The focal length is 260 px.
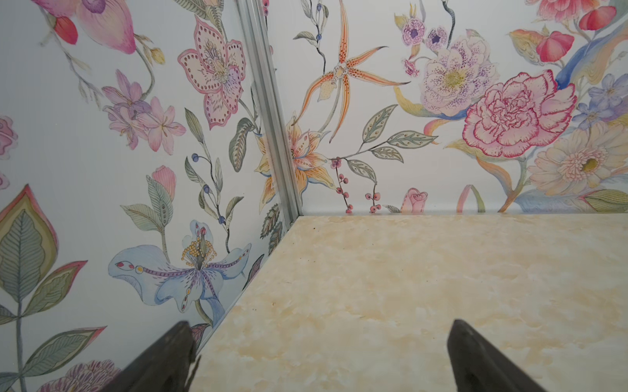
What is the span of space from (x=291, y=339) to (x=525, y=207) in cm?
47.9

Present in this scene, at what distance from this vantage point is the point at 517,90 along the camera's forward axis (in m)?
0.417

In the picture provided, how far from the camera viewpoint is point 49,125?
0.243 metres

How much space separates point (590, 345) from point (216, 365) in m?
0.375

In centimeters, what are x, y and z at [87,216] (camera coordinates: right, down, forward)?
(-22.7, 1.9, 27.1)

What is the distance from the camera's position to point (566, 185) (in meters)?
0.445

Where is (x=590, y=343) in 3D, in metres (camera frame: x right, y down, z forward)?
(0.261, 0.131, 0.241)

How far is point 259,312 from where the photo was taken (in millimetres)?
358

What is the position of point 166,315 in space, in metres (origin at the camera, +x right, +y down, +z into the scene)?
(-0.192, 0.146, 0.351)

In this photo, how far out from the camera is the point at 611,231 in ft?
1.204

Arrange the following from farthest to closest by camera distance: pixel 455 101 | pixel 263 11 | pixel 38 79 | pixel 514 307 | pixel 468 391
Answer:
pixel 263 11 → pixel 455 101 → pixel 514 307 → pixel 38 79 → pixel 468 391

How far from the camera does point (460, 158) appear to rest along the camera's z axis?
0.484 meters

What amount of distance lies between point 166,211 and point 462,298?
389mm

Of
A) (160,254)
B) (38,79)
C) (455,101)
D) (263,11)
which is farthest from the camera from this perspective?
(263,11)

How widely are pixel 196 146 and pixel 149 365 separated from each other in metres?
0.360

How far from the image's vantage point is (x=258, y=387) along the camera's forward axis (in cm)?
26.9

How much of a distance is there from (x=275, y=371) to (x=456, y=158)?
444 mm

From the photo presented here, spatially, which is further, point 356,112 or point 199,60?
point 356,112

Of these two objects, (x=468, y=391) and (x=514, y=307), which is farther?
(x=514, y=307)

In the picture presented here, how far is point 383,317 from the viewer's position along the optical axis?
1.027 feet

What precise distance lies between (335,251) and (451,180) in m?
0.268

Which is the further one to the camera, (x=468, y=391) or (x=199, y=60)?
(x=199, y=60)

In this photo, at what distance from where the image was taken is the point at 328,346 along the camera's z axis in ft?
0.961
